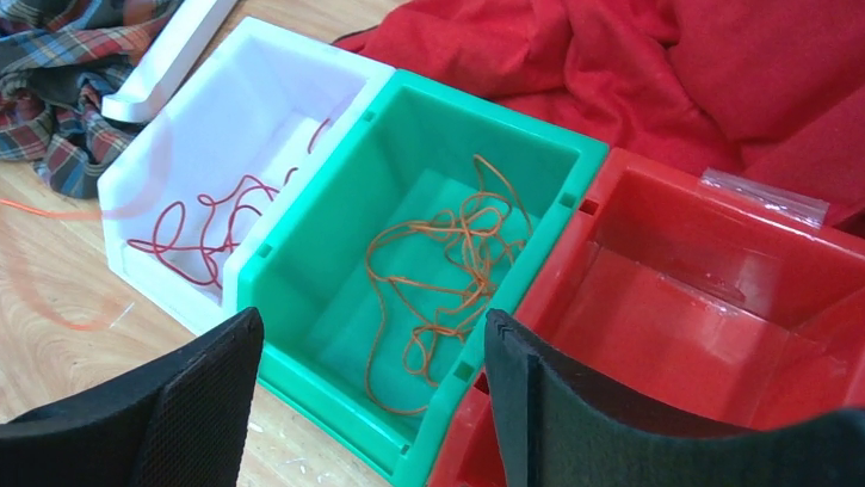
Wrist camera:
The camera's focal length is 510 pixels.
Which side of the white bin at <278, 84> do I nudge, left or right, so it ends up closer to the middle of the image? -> left
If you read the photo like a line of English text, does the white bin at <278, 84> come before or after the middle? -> before
